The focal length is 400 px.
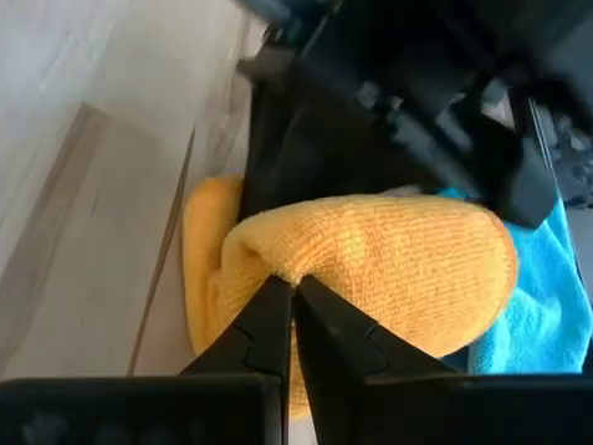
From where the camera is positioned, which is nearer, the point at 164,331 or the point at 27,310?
the point at 27,310

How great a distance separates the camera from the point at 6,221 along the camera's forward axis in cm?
11.2

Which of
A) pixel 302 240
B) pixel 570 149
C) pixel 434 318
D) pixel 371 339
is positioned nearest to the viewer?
pixel 371 339

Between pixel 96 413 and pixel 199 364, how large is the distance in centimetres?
2.7

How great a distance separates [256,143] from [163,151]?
0.134 ft

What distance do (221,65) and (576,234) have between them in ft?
13.047

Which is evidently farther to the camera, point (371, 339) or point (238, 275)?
point (238, 275)

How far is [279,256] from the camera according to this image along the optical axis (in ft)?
0.349

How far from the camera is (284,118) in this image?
0.141 metres

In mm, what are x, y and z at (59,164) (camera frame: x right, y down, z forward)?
(-80, -19, 129)

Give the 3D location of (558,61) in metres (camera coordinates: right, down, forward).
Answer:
(0.066, -0.040, 0.106)

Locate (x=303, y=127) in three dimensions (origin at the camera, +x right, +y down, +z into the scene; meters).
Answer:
(0.002, -0.031, 0.130)

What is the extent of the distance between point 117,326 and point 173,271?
28mm

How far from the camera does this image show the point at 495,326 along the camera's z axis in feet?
0.808

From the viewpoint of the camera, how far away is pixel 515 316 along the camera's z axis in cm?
26.7

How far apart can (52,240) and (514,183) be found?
157 millimetres

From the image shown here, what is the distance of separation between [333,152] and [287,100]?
0.024 meters

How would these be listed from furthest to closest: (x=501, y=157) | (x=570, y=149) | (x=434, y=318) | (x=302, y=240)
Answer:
(x=570, y=149)
(x=501, y=157)
(x=434, y=318)
(x=302, y=240)

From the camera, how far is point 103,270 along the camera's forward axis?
0.128 metres

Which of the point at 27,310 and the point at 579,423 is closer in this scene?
the point at 579,423

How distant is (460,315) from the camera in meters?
0.137

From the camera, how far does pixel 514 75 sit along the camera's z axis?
120mm

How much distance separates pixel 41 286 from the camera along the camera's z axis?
0.373ft
